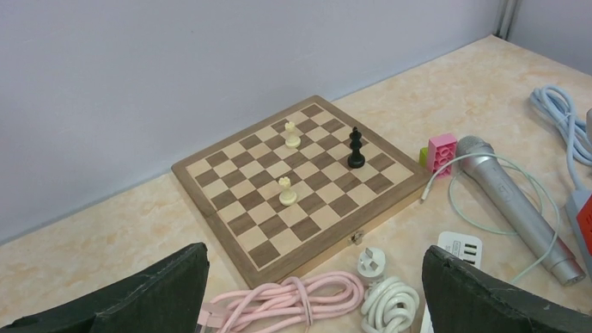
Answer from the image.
Question: I need to know whether the chessboard at <278, 238> is narrow enough for fingers that open to 6 inches. Is it?
Answer: No.

Question: I need the white plug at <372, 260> at the chessboard at <278, 238>. Do I move it left or right in the picture?
Answer: Left.

